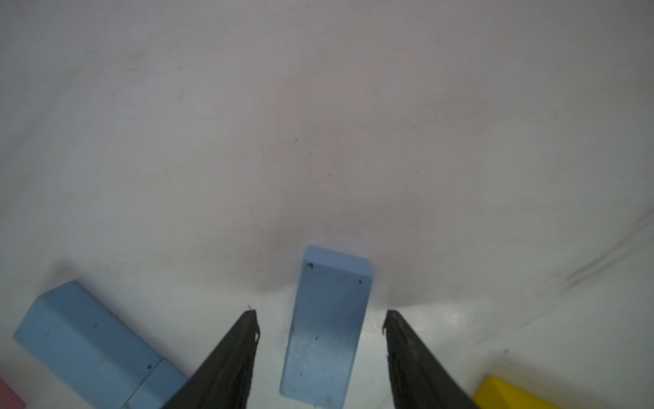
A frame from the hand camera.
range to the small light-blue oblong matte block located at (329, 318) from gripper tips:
0.006 metres
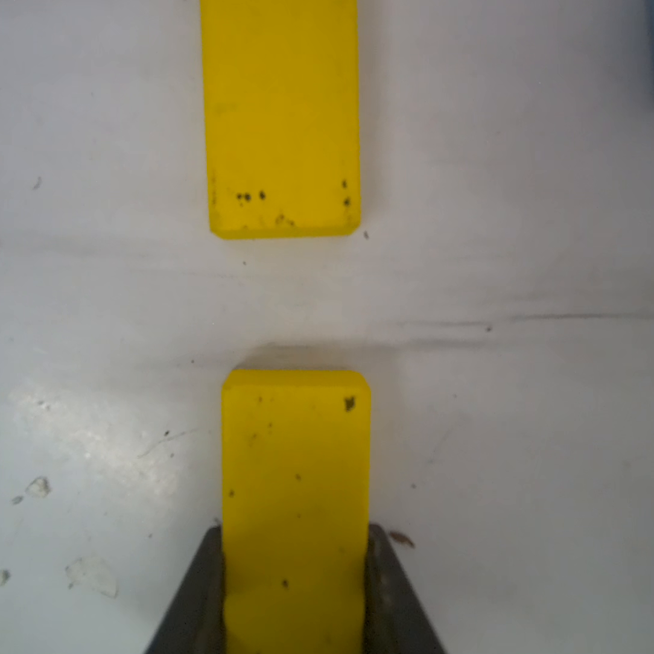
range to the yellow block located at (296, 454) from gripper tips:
0.032 metres
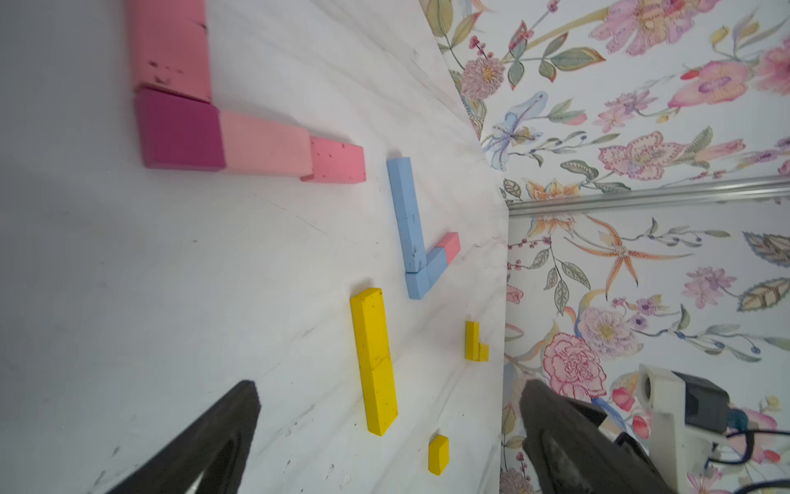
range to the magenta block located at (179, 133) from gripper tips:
0.142 metres
